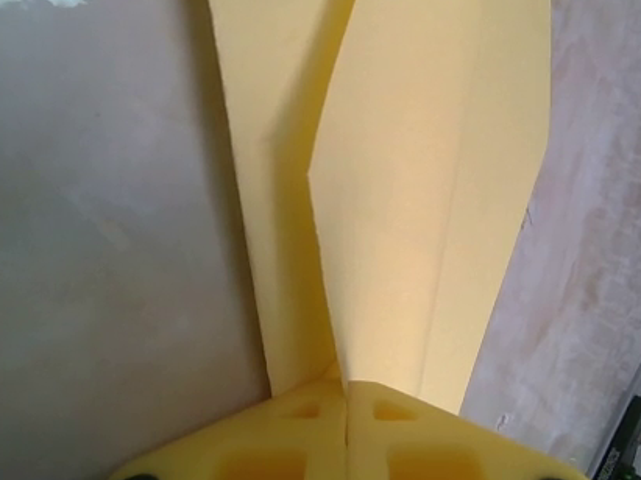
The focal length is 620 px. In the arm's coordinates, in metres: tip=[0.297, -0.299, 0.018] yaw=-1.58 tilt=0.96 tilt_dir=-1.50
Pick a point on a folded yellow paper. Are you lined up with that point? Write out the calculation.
Folded yellow paper: at (384, 119)
Spot straight below the gripper: (315, 395)
Gap right in the picture ≈ 0.016 m
Gap up in the picture ≈ 0.042 m
Picture right, in the arm's axes = (cos(yaw), sin(yaw)) = (cos(-1.58), sin(-1.58)) = (-0.009, -1.000)
Picture up, in the arm's axes = (-sin(yaw), cos(yaw)) = (1.000, -0.009)
Move = gap right × picture right + gap up × picture up = 0.016 × (-0.009, -1.000) + 0.042 × (1.000, -0.009) = (0.042, -0.016) m
New position = tip + move = (0.297, -0.299) + (0.042, -0.016) = (0.339, -0.315) m
Length of the move = √(0.042² + (-0.016)²) = 0.045 m
Lined up (within 0.02 m)? 0.045 ≥ 0.02, so no
